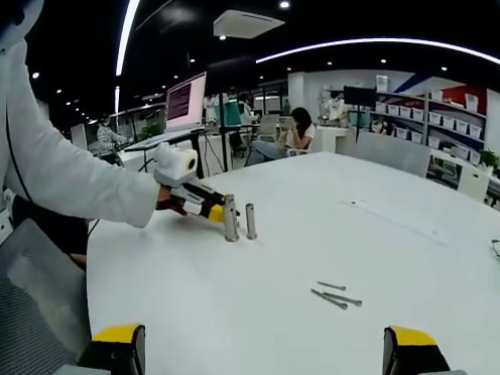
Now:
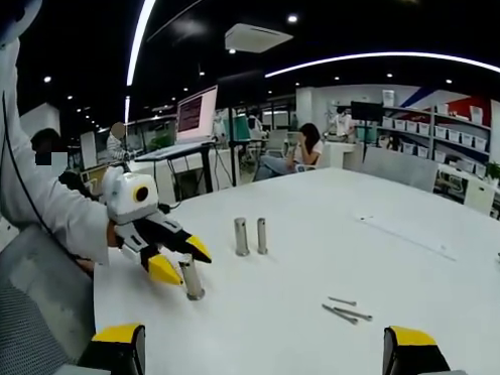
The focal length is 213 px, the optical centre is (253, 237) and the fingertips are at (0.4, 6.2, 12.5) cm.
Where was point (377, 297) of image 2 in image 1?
[368, 283]
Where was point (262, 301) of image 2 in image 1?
[251, 287]
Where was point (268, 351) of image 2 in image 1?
[258, 338]
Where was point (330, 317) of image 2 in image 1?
[320, 303]
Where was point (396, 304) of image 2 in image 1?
[387, 290]
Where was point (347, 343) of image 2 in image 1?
[338, 331]
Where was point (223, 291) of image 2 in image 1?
[213, 278]
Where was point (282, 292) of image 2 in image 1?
[271, 278]
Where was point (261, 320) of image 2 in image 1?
[251, 306]
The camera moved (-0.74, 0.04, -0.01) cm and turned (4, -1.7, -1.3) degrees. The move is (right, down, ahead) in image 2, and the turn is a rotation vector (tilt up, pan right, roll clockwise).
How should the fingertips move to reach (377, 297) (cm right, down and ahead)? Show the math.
In image 1: (368, 283)
Lens distortion: too large to triangulate
Depth ≈ 25.2 cm
Right of the camera ≈ 17.3 cm
Down from the camera ≈ 8.4 cm
Offset = (right, down, depth) - fingertips = (17.3, 8.4, 25.2) - (0.4, 6.2, 12.5) = (16.9, 2.2, 12.7) cm
Is that point where the fingertips would close? no
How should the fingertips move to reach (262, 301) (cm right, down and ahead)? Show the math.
In image 1: (251, 287)
Lens distortion: small
With the camera's turn undone = (251, 287) rotated by (-4, 1.7, 1.3) degrees = (256, 303)
Disparity in x = 256 - 262 = -6 px, too small to triangulate
Depth ≈ 27.0 cm
Right of the camera ≈ 1.2 cm
Down from the camera ≈ 8.4 cm
Offset = (right, down, depth) - fingertips = (1.2, 8.4, 27.0) - (0.4, 6.2, 12.5) = (0.8, 2.2, 14.5) cm
Is that point where the fingertips would close? no
